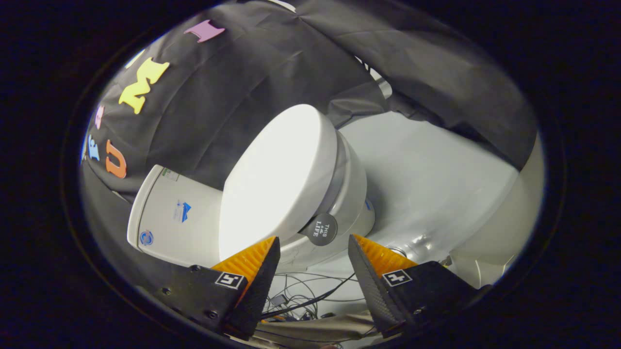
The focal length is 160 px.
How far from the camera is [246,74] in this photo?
0.603 metres

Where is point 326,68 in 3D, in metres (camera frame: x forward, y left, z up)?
(0.642, -0.061, 0.672)

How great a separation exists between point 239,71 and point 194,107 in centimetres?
33.9

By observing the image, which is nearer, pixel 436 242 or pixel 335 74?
pixel 436 242

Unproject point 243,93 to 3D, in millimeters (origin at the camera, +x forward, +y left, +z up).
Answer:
(685, 401, 534)

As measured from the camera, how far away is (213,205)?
482 millimetres

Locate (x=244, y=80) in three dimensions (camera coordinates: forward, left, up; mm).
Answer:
(628, 384, 605)

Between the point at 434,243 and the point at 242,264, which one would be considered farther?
the point at 434,243

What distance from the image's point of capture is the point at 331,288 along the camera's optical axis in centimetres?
40.4

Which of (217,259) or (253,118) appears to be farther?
(253,118)

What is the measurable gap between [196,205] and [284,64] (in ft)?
2.888

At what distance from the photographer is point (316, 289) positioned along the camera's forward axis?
43.0cm

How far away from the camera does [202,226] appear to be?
382 mm

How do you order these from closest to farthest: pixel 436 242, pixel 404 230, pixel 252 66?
pixel 436 242
pixel 404 230
pixel 252 66

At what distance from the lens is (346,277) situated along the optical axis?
404 millimetres

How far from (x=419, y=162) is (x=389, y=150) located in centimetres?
14.3

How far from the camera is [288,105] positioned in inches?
33.36

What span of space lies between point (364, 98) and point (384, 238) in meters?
0.824

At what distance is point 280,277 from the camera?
544mm

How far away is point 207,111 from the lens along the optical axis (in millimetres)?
656

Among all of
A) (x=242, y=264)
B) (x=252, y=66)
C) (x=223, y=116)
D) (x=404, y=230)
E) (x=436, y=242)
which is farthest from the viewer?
(x=223, y=116)

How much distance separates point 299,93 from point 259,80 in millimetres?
261

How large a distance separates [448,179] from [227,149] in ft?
3.767
